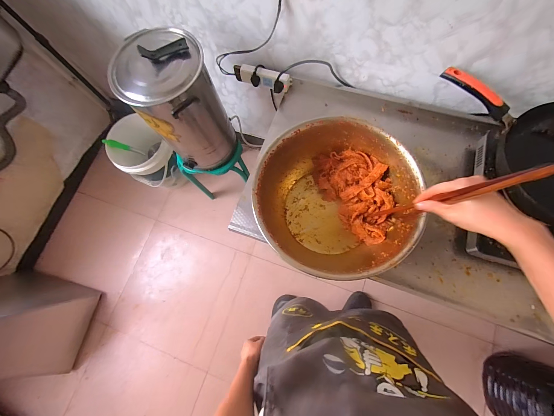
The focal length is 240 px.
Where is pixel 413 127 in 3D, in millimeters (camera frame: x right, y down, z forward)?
(453, -265, 810)

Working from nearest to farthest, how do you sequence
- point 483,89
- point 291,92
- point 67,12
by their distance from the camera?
point 483,89, point 291,92, point 67,12

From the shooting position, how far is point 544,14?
0.495 metres

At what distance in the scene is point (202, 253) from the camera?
4.750ft

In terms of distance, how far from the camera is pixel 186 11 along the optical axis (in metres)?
0.809

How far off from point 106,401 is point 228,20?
1895mm

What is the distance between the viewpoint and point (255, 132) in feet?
4.564

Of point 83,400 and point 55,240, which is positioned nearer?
point 83,400

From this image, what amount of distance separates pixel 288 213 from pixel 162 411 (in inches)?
53.63

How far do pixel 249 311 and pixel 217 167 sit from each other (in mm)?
806

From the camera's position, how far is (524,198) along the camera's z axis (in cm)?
55.9

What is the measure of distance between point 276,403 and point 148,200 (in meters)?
1.564

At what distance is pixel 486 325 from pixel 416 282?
3.098ft

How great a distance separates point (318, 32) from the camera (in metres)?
0.703

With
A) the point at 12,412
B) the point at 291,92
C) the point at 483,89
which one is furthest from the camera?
the point at 12,412

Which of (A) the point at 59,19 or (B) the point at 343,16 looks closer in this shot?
(B) the point at 343,16

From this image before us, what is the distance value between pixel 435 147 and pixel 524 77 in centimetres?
24.3

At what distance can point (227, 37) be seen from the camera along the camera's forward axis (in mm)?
850

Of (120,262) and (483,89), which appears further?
(120,262)

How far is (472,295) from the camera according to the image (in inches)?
25.60

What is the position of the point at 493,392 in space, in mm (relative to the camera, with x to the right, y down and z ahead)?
(950, 805, 1072)

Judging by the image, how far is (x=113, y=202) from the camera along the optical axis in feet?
5.170

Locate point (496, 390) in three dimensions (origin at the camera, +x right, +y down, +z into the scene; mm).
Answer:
(951, 789, 1061)
